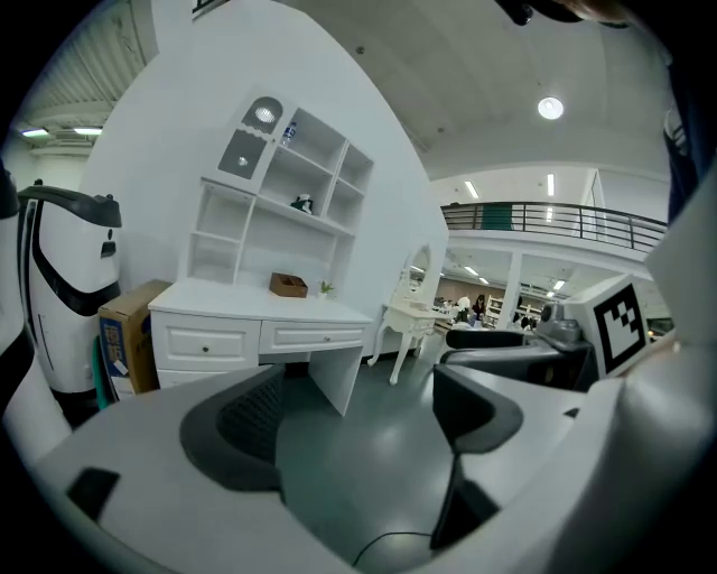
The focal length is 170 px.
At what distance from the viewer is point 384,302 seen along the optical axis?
1889mm

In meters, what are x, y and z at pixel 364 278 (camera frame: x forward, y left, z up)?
(1.599, -0.046, 0.072)

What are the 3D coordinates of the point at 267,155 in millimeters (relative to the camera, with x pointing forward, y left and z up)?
(692, 485, 687)

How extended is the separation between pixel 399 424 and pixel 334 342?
3.000ft

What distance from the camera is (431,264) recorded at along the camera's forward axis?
233.5cm

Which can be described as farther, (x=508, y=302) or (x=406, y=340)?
(x=508, y=302)

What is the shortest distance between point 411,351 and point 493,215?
4.057 metres

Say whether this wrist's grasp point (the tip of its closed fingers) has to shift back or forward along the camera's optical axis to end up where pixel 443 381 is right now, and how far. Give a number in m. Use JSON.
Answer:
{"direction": "back", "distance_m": 0.035}

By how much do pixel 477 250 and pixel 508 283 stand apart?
121.5cm

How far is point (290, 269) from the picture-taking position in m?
1.207

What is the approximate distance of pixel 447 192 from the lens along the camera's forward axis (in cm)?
472.3

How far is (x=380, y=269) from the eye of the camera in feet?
5.622

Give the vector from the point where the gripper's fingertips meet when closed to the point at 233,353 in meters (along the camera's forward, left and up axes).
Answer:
(0.402, 0.469, -0.194)

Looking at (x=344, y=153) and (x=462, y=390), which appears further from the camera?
(x=344, y=153)

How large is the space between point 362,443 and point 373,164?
1961 mm

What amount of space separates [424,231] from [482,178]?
3.862 m

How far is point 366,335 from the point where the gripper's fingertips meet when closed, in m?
0.895

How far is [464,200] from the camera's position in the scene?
4412 mm

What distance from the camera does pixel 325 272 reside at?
4.581 feet

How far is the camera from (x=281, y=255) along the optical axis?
1144 mm

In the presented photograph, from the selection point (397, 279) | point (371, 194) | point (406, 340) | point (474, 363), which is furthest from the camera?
point (397, 279)

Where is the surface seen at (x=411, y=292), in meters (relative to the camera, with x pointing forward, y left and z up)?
(2.082, -0.654, -0.074)

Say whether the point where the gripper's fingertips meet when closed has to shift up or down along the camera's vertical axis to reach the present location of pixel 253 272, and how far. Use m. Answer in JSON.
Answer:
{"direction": "up", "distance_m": 0.144}

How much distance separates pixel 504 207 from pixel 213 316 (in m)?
5.532

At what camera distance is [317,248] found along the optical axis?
1.305 m

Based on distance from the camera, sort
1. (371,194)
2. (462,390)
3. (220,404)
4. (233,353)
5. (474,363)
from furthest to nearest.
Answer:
1. (371,194)
2. (233,353)
3. (474,363)
4. (462,390)
5. (220,404)

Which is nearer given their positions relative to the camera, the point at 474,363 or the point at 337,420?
the point at 474,363
